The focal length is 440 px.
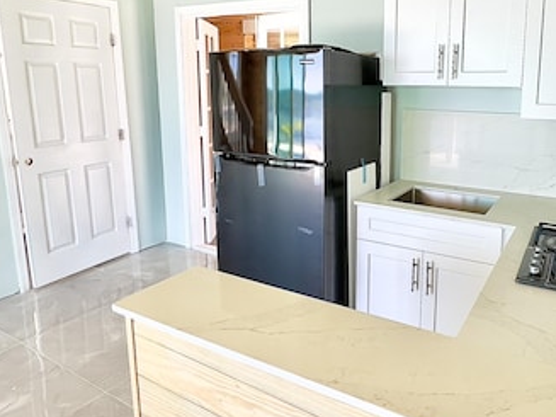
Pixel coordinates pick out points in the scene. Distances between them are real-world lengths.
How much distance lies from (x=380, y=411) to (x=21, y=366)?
8.12 feet

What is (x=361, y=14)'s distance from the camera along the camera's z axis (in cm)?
268

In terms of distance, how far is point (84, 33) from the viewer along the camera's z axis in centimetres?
346

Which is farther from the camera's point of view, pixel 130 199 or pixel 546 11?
pixel 130 199

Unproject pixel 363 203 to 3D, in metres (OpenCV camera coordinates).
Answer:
(0.48, -0.03, 2.39)

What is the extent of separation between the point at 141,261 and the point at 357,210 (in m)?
2.20

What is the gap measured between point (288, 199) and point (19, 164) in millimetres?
1954

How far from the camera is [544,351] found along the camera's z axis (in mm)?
923

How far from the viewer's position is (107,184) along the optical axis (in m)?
3.87

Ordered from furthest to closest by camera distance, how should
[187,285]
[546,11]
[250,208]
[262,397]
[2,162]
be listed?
[2,162] → [250,208] → [546,11] → [187,285] → [262,397]

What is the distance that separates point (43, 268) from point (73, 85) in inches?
51.2

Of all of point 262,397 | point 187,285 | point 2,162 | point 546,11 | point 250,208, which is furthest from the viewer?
point 2,162

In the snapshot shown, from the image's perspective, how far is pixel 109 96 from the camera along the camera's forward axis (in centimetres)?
369

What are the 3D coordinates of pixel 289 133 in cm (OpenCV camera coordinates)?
(8, -40, 233)

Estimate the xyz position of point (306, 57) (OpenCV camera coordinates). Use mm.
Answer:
(152, -751, 2136)

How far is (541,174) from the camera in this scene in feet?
7.27

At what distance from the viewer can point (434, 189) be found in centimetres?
256

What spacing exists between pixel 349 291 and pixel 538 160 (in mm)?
1287

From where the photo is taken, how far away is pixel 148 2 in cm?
377

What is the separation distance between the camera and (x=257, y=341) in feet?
3.30

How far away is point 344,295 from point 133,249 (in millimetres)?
2256

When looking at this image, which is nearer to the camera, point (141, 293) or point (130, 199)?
point (141, 293)

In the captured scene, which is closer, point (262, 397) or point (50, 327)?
point (262, 397)
